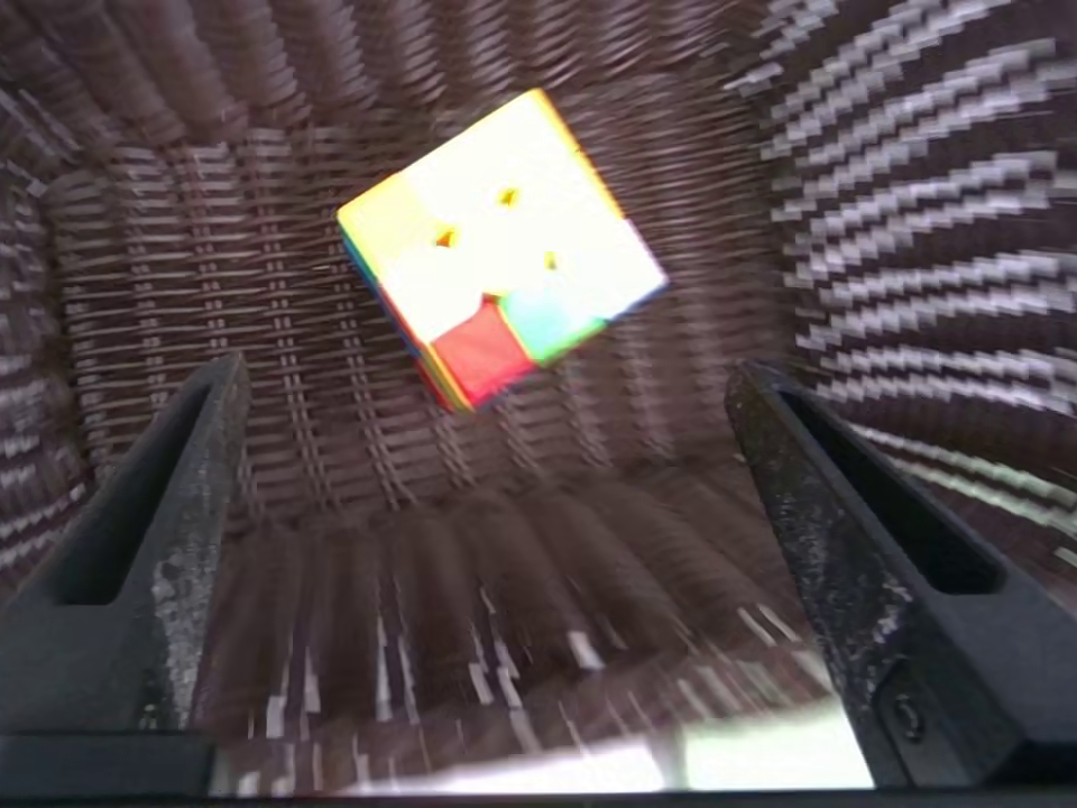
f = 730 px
Prompt: narrower than 9 cm, the multicoloured cube seen at (500, 249)?
Response: Yes

